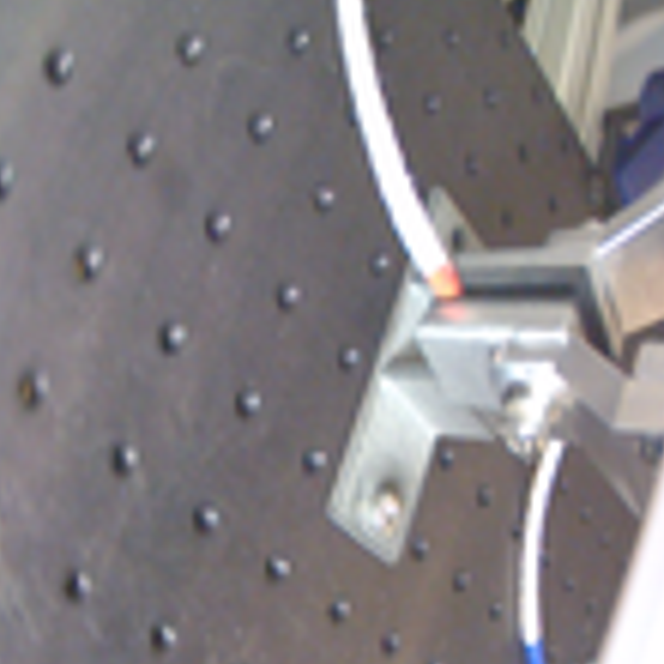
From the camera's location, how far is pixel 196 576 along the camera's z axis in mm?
151

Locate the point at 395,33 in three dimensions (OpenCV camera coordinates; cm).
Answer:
(2.1, -7.3, 19.8)

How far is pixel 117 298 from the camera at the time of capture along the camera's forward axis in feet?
0.460

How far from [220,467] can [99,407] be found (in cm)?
3.4

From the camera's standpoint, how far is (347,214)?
183 mm

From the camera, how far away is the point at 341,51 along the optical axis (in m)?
0.184

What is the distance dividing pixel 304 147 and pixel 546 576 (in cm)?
16.8

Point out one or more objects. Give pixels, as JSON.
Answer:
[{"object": "fixture", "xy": [449, 395]}, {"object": "cable", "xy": [383, 172]}]

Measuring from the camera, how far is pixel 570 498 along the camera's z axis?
260 mm

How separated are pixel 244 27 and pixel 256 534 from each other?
0.102m

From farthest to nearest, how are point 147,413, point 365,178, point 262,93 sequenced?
point 365,178 → point 262,93 → point 147,413

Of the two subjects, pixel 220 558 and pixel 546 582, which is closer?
pixel 220 558

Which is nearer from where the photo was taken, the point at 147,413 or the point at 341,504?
the point at 147,413

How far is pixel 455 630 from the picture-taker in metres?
0.211

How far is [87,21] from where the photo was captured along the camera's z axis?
0.444ft

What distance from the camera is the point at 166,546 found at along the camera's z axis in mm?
146

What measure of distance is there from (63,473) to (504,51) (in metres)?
0.198

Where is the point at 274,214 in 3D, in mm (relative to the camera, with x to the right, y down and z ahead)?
(-15, -24, 168)
